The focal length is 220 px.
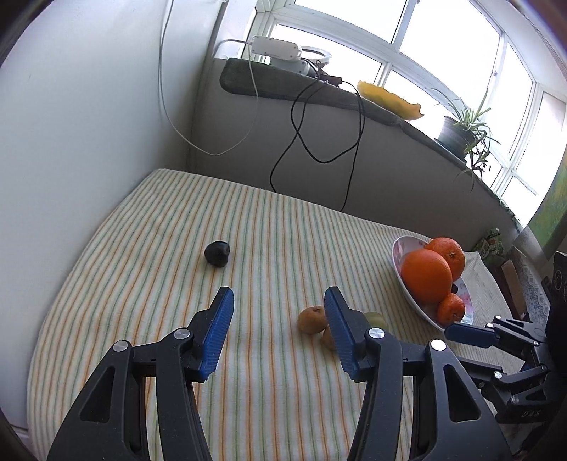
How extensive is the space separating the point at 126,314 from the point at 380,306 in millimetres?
256

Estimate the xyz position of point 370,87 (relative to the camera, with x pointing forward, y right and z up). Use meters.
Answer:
(0.449, 0.248, 0.398)

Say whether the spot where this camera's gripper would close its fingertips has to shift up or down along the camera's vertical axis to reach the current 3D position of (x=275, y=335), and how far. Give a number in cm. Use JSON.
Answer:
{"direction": "down", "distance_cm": 4.9}

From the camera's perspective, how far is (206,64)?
345 millimetres

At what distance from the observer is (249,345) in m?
0.156

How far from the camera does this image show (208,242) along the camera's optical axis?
0.730ft

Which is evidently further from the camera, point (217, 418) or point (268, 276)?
point (268, 276)

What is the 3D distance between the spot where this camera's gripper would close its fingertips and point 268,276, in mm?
85

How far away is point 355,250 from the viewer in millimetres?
282

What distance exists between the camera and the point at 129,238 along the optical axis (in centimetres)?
19.0

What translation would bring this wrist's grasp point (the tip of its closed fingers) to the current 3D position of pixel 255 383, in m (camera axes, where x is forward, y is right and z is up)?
(0.002, -0.017, -0.073)

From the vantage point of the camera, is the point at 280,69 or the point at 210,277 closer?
the point at 210,277

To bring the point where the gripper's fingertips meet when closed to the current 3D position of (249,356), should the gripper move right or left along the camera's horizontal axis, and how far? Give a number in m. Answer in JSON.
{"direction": "left", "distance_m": 0.022}

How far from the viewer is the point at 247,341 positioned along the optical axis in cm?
15.8

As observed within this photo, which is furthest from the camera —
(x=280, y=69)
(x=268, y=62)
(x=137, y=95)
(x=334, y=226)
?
(x=268, y=62)

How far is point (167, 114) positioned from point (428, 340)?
510 millimetres

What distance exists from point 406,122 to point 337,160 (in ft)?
0.704

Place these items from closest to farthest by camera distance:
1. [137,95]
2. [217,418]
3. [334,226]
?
1. [217,418]
2. [137,95]
3. [334,226]

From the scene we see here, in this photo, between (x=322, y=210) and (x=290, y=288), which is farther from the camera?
(x=322, y=210)

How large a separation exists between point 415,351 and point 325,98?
479 millimetres

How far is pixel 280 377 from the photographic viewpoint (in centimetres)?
14.1

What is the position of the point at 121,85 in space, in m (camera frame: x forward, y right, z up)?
(0.147, -0.174, 0.165)

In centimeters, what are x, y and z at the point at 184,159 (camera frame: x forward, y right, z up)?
(45.0, -22.0, 17.8)

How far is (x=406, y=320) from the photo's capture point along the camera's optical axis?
0.215 metres

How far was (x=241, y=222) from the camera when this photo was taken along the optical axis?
0.259 m

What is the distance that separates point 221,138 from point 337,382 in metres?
0.498

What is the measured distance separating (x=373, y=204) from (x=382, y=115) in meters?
0.255
